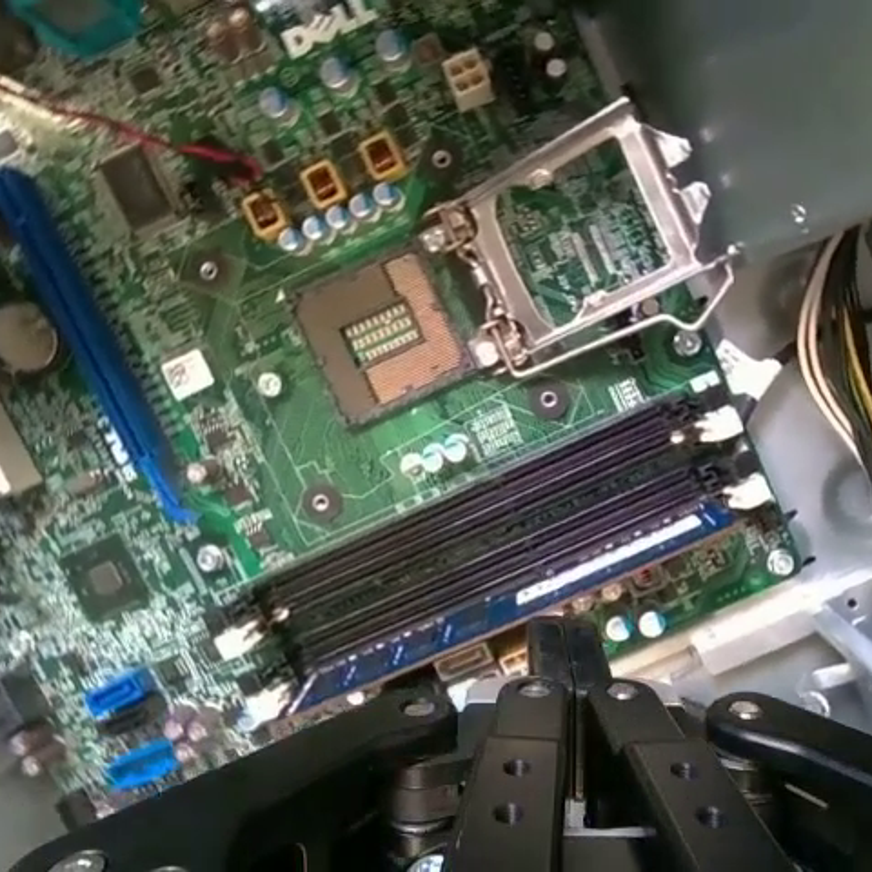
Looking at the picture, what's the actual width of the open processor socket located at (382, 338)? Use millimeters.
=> roughly 39 millimeters
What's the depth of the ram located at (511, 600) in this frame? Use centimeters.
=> roughly 19.7 centimeters
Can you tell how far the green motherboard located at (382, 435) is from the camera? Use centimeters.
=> roughly 21.2 centimeters
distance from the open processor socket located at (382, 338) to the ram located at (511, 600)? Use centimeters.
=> roughly 8.3 centimeters
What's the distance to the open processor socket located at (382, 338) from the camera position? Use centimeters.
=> roughly 20.8 centimeters
